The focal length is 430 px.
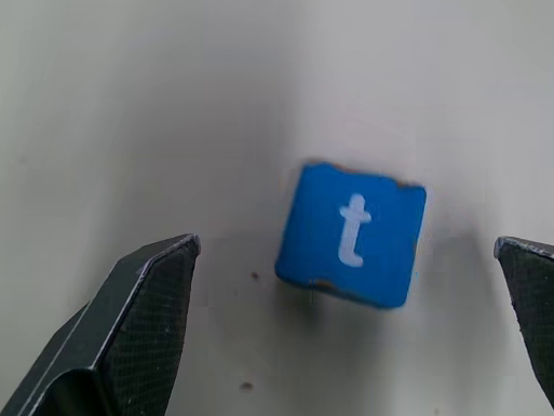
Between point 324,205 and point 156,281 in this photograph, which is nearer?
point 156,281

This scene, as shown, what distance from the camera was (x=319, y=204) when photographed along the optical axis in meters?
0.103

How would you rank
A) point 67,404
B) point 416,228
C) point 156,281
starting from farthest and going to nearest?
point 416,228 > point 156,281 > point 67,404

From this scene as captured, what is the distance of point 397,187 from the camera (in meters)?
0.105

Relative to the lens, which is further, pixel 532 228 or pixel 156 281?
pixel 532 228

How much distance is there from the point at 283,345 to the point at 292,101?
0.231 feet

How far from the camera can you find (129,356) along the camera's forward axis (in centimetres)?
6.4

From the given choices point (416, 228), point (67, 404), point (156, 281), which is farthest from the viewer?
point (416, 228)

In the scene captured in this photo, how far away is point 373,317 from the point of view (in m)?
0.106

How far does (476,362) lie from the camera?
103 mm

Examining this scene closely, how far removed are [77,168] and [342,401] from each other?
9.4 cm

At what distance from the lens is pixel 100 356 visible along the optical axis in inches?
2.27

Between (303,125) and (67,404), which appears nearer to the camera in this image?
(67,404)

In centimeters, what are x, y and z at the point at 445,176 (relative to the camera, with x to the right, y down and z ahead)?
(4.7, -0.9, 11.9)

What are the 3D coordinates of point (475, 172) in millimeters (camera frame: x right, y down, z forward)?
(55, -10, 119)

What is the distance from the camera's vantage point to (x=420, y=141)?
12.3 cm

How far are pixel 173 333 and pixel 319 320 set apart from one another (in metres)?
0.039

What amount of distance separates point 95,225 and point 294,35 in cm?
8.5

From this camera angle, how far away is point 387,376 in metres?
0.102

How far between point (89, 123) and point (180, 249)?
0.196 feet

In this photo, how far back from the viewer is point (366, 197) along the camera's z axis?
0.103 metres

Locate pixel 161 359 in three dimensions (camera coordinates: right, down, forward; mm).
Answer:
(-21, 27, 75)
